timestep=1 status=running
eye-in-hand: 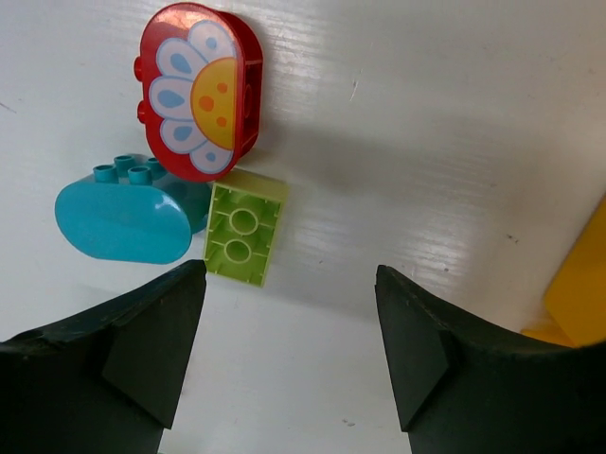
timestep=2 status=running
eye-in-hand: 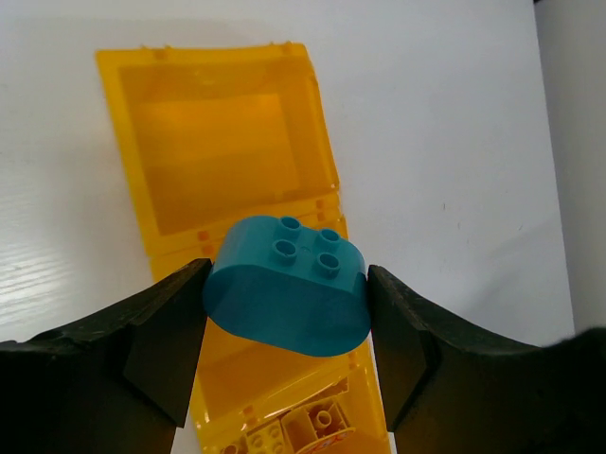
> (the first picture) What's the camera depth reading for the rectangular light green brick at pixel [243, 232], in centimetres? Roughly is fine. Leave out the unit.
17
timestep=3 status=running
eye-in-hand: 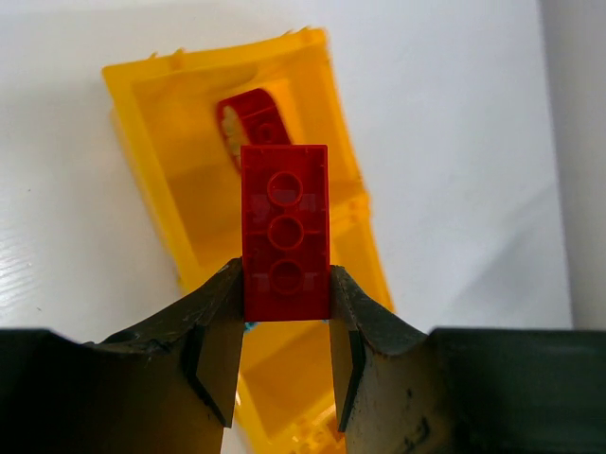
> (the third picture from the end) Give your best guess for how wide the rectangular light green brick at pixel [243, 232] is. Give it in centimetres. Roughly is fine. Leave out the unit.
3
